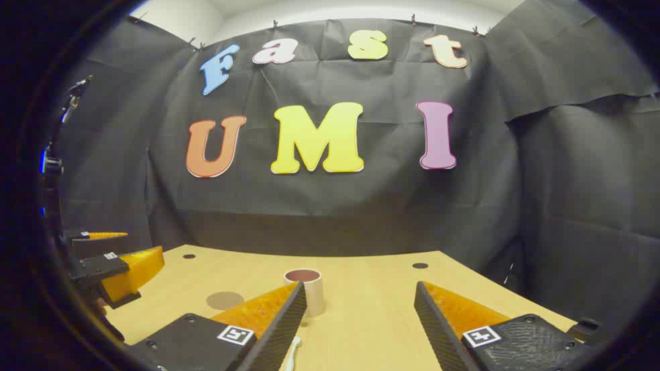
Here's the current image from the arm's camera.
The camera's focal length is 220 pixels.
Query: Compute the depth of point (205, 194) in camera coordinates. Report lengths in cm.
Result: 83.1
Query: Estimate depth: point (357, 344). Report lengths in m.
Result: 0.275
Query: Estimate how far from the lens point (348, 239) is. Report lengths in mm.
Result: 788
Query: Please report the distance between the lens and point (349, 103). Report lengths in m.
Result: 0.815
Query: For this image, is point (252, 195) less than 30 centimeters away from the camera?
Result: no
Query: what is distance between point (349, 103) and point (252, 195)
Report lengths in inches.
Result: 22.3
